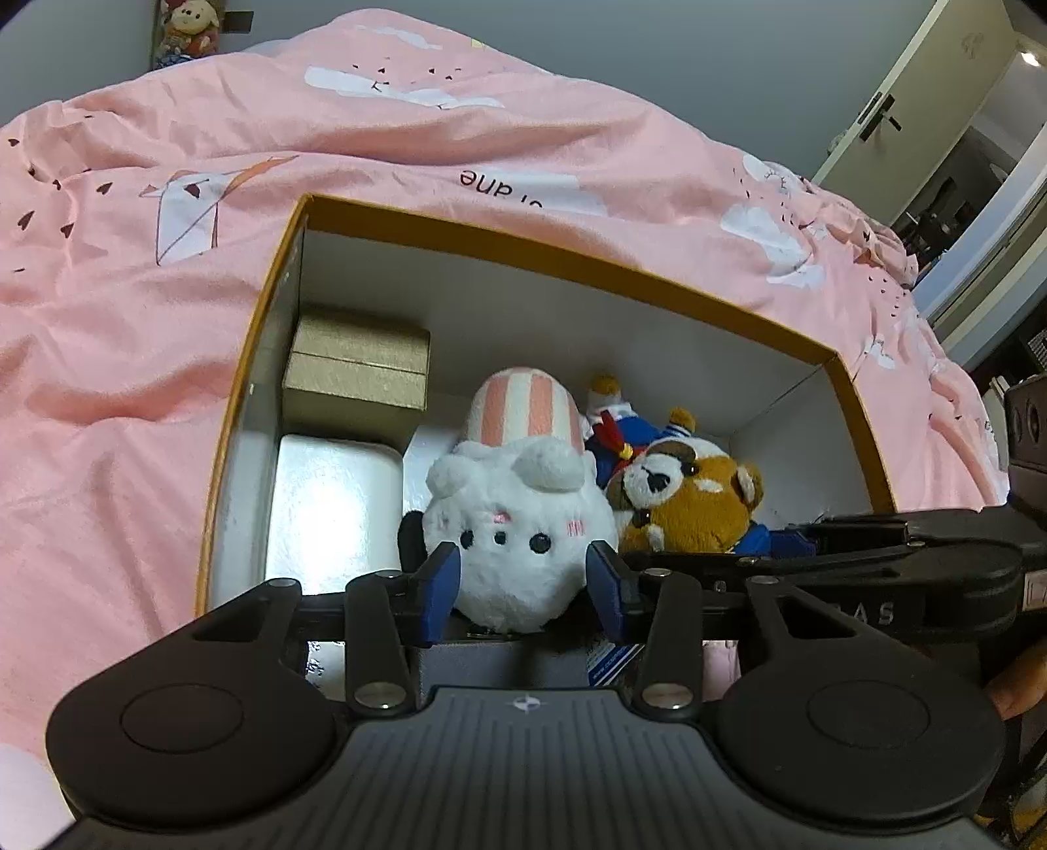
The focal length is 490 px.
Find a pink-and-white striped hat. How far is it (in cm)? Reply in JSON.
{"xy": [517, 403], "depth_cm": 20.9}
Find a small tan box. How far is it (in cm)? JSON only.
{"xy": [358, 373], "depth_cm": 18.7}
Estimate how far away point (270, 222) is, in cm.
26.1
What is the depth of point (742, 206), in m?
0.549
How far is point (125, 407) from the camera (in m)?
0.161
